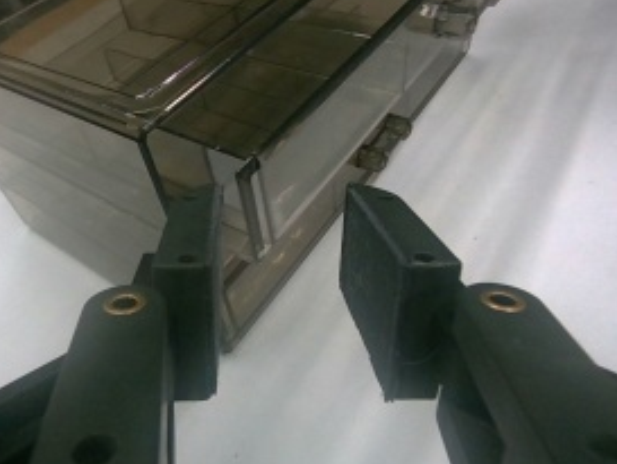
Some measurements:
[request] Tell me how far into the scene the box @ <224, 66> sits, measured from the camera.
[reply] 12.3 centimeters.
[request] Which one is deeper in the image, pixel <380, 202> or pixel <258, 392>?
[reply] Pixel <258, 392>.
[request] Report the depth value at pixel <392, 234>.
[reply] 8.8 centimeters.
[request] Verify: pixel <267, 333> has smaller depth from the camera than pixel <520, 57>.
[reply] Yes.
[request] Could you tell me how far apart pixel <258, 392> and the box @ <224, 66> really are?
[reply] 11.0 centimeters.
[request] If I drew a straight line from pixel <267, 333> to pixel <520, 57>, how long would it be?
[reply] 22.7 centimeters.
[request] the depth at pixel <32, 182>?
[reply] 17.7 centimeters.
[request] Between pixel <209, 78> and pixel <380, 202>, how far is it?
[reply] 4.9 centimeters.
